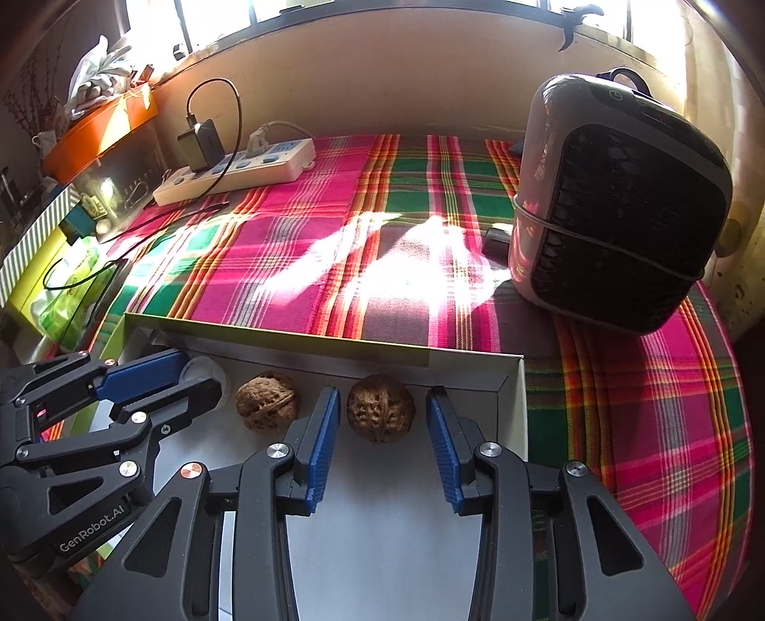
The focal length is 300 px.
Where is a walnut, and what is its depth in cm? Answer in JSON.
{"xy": [381, 406], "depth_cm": 11.0}
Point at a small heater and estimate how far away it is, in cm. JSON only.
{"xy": [612, 263], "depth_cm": 10.4}
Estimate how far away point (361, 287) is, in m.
0.18
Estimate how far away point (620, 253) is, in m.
0.10
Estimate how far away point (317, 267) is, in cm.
19.5
